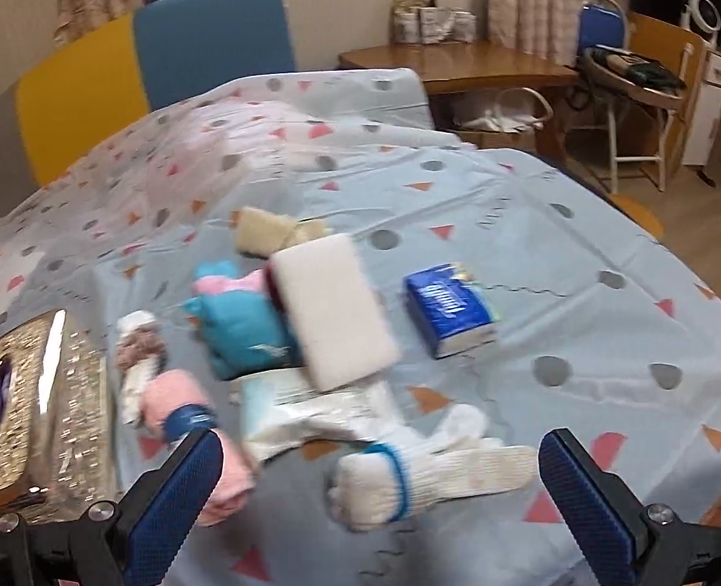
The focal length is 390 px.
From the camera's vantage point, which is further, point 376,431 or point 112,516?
point 376,431

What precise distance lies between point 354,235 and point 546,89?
81.9 centimetres

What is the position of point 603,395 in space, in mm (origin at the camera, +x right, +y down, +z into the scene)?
(181, 74, 238)

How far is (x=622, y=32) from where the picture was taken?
44.61 inches

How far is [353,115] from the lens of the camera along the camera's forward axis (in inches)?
26.87

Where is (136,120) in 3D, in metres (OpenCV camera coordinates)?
(-0.554, -0.431, 0.767)

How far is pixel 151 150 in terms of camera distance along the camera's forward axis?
63.9 cm

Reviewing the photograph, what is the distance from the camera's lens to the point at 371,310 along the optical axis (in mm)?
251

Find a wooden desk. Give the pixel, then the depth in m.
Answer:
[470, 66], 0.823 m

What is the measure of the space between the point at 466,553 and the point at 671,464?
6.40 inches

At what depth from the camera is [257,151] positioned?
483 mm

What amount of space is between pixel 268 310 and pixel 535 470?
21.7 cm

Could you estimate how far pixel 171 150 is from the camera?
553 millimetres

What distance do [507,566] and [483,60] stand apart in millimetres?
1103

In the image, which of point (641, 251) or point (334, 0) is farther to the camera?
point (334, 0)

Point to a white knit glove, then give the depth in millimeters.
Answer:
(433, 477), 187 millimeters

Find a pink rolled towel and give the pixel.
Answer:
[188, 430]

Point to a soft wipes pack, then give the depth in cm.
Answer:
(295, 411), 23.1 cm

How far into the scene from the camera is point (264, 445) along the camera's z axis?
222 mm

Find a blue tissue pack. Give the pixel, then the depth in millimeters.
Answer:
[451, 311], 285 millimeters

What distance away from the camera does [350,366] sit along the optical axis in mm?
241

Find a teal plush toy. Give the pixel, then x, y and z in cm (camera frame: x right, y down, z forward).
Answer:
(245, 329), at (-8.2, 2.6, 26.5)

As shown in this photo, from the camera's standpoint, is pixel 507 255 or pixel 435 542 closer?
pixel 435 542
